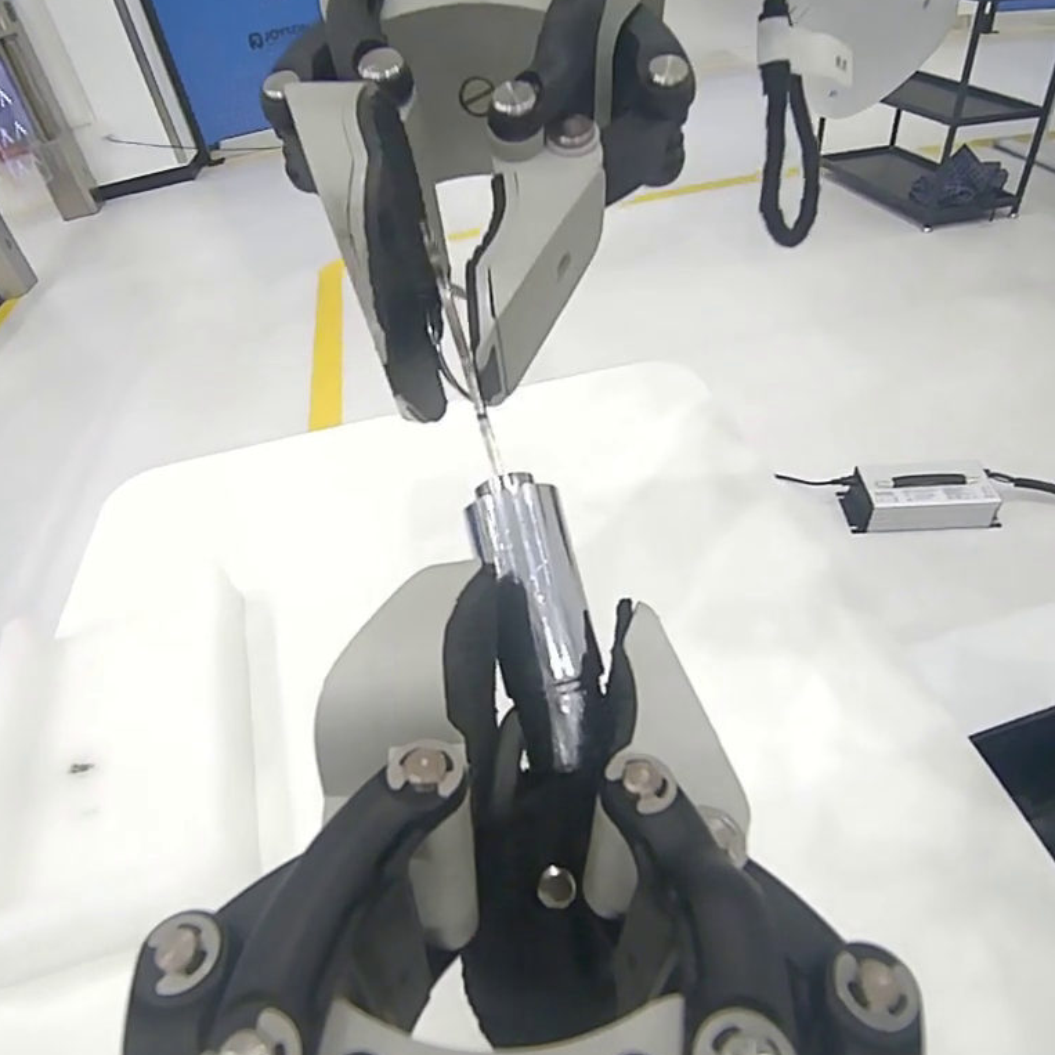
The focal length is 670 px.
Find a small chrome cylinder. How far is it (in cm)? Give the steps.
Position in the image: (512, 516)
Opposite edges: (506, 474), (576, 769)
Span in the image = √((576 - 506)² + (769 - 474)²) = 303 px
Real span ≈ 5.6 cm
Distance = focal length · real span / span in the image = 670 · 5.6 / 303 = 12.4 cm
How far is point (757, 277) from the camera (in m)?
2.18
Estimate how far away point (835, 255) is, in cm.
221.8
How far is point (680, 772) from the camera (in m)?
0.09
